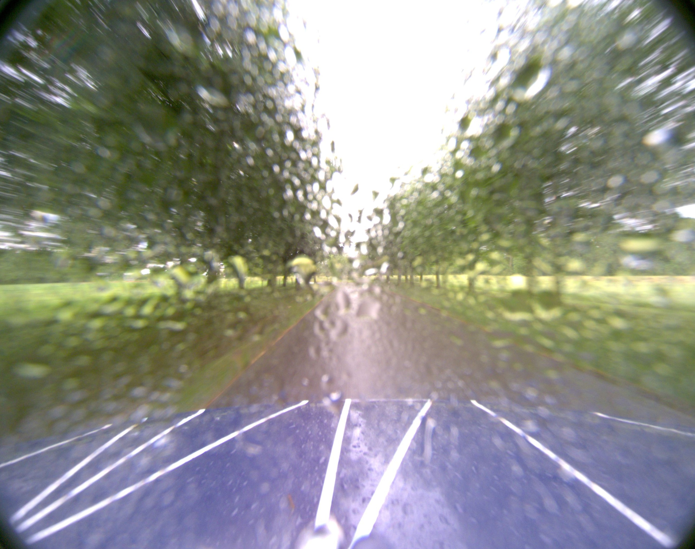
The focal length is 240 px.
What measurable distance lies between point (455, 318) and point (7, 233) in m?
17.5

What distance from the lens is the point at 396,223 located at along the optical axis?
89.1 ft

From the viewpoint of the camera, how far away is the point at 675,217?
31.5 ft

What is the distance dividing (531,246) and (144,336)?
45.7 ft

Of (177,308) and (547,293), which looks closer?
(177,308)

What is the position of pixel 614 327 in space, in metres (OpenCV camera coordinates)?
(9.19, 1.73, 8.45)

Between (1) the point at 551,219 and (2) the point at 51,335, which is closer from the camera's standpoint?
(2) the point at 51,335

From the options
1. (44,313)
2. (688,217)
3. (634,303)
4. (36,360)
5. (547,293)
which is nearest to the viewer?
(36,360)

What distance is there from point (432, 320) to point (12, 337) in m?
13.8

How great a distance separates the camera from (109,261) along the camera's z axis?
13620 millimetres

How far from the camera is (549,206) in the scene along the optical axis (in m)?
13.8

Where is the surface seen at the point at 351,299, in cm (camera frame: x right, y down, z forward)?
(18, 147, 1651)

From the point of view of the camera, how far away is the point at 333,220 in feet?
66.3

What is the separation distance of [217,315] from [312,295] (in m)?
15.1

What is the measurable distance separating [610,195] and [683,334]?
7.68 meters

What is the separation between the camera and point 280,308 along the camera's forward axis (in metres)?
14.5

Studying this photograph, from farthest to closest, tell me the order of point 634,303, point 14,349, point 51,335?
point 634,303 > point 51,335 > point 14,349

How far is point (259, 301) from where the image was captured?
16.7m

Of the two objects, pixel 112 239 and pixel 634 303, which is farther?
pixel 634 303

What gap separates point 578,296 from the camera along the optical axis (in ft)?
62.6

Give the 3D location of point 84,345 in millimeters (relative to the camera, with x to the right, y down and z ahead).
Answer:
(-7383, 1894, 6820)

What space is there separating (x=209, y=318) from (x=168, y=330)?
191 cm

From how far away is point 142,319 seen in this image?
1114 centimetres
